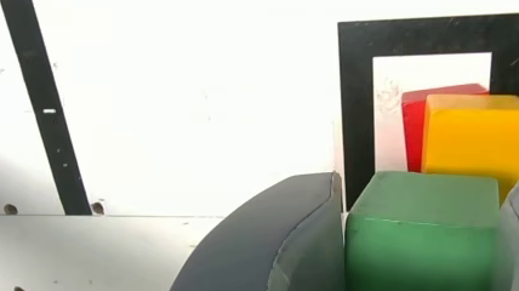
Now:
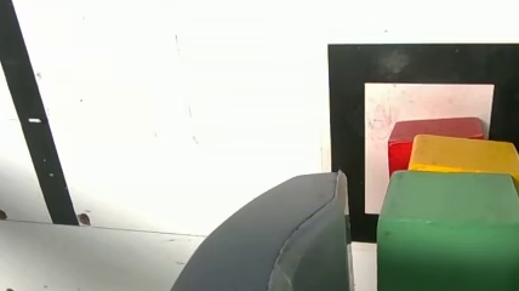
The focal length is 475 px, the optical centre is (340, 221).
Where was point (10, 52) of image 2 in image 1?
[26, 44]
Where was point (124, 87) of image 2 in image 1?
[140, 73]
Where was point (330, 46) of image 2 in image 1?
[340, 24]
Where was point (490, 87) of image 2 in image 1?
[488, 55]
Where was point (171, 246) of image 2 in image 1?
[185, 230]
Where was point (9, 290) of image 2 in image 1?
[16, 288]
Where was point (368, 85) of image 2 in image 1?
[375, 59]
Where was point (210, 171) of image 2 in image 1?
[225, 151]
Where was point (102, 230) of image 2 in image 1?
[116, 219]
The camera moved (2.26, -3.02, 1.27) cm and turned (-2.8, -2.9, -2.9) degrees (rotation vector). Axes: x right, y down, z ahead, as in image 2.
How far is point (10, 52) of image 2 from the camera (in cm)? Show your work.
Same point in image 1: (26, 44)
Lens distortion: small
Without the rotation = (26, 44) rotated by (2.8, 2.9, 2.9) degrees = (63, 8)
Shift in x = 63 − 10 = 53 px
Pixels from centre = 63 − 340 = -277 px
Depth = (focal length × move right − pixels from centre × move ahead) ÷ shift = (475 × 2.26 − (-277) × 1.27) ÷ 53 = (1073.5 − (-351.79)) ÷ 53 = 1425.29 ÷ 53 = 26.9 cm
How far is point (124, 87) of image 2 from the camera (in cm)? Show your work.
Same point in image 1: (140, 73)
Lens distortion: small
Without the rotation = (140, 73) rotated by (2.8, 2.9, 2.9) degrees = (173, 41)
Shift in x = 173 − 124 = 49 px
Pixels from centre = 173 − 340 = -167 px
Depth = (focal length × move right − pixels from centre × move ahead) ÷ shift = (475 × 2.26 − (-167) × 1.27) ÷ 49 = (1073.5 − (-212.09)) ÷ 49 = 1285.59 ÷ 49 = 26.2 cm
